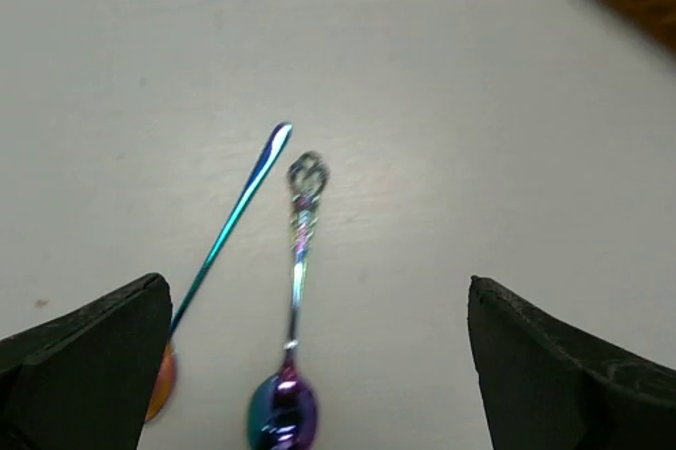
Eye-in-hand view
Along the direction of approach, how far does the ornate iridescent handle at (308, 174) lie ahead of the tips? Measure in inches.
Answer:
~6.6in
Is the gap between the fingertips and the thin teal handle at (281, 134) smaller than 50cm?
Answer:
Yes
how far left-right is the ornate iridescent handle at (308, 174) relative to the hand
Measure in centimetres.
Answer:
Left 1.4cm
